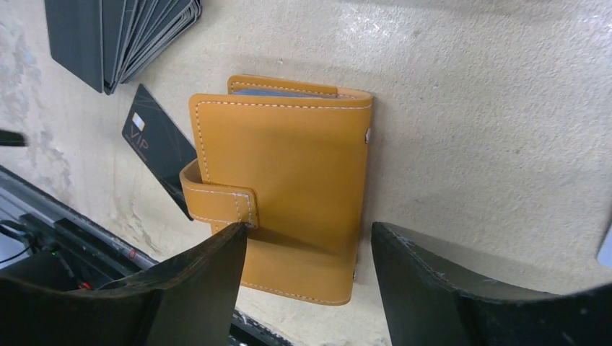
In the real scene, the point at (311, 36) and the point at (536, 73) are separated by 3.4 inches, point to point.
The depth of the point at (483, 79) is 4.3 inches.
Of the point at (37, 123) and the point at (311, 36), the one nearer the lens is the point at (311, 36).
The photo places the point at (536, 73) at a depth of 4.0 inches.
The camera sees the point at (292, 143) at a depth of 5.0 inches.
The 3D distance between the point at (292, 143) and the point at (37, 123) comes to 12.1 inches.
